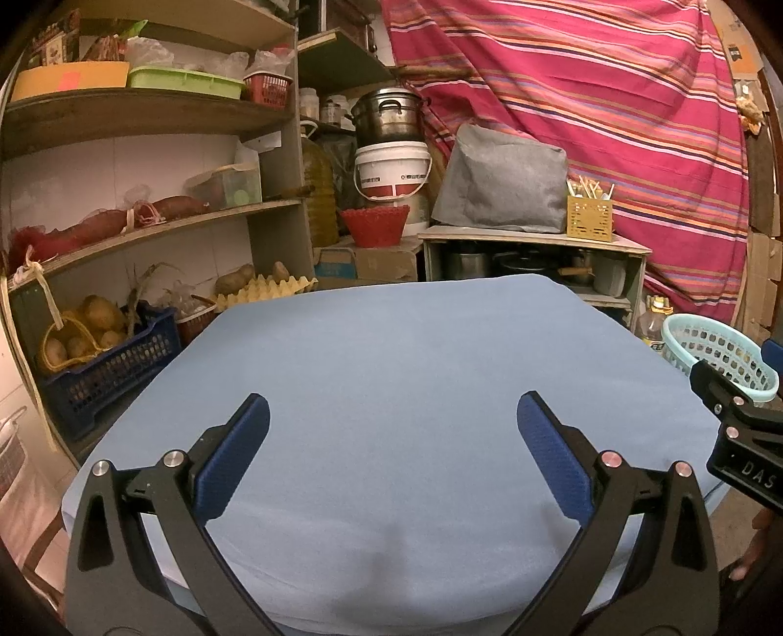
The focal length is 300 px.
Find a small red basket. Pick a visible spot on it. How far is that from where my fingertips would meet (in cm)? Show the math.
Where the fingertips would meet: pixel (391, 390), depth ≈ 13.1 cm
Small red basket: pixel (379, 226), depth ≈ 90.9 cm
Forward = object depth - fingertip depth = 90.9 - 13.1 = 77.8 cm
Right of the fingertips ≈ -3.7 cm
Down from the fingertips ≈ -29.9 cm
Straight-line distance = sqrt(forward^2 + right^2 + down^2) = sqrt(77.8^2 + (-3.7)^2 + (-29.9)^2) = 83.4 cm
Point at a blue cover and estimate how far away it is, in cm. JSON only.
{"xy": [392, 502], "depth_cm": 18.6}
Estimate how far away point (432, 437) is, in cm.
24.5
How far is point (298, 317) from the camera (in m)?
0.522
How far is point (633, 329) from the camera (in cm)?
77.1
